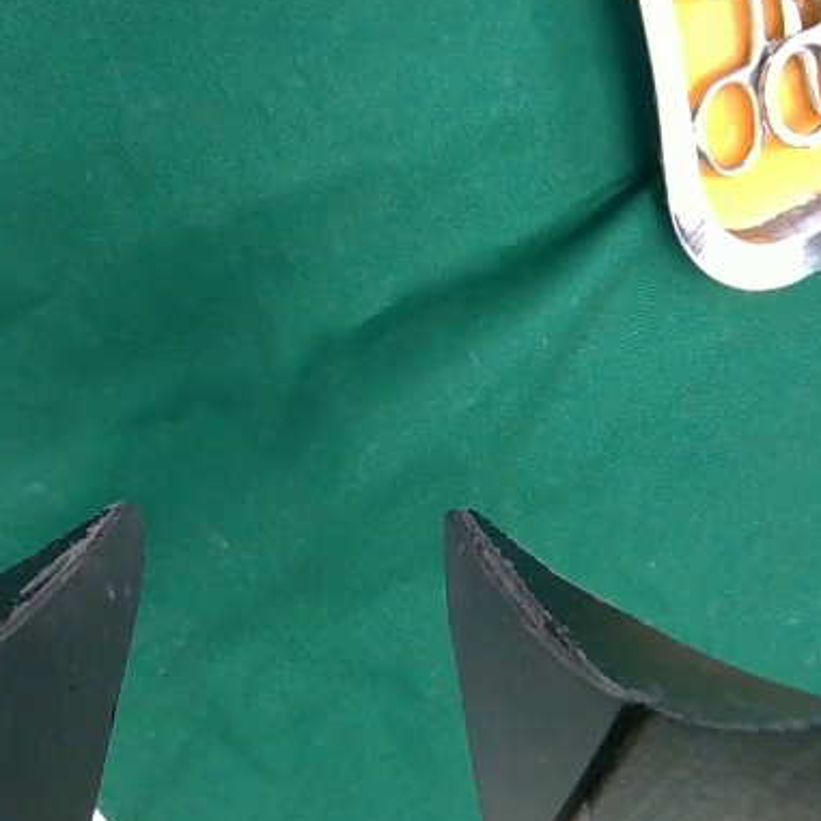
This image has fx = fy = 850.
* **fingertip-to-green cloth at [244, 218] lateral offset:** 1.4 cm left.
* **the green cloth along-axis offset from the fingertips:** 7.7 cm.
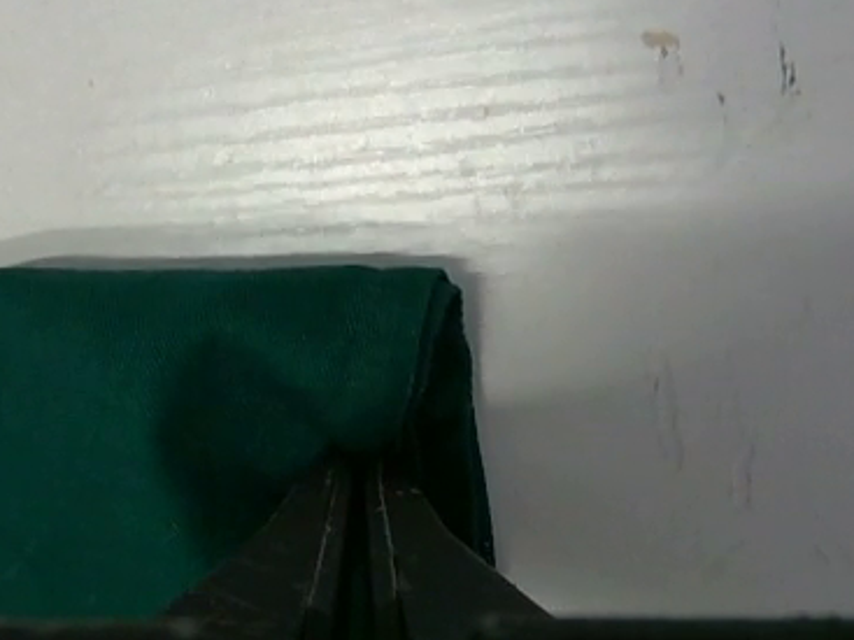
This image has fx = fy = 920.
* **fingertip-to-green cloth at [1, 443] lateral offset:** 6.7 cm left.
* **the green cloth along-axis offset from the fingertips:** 1.8 cm.
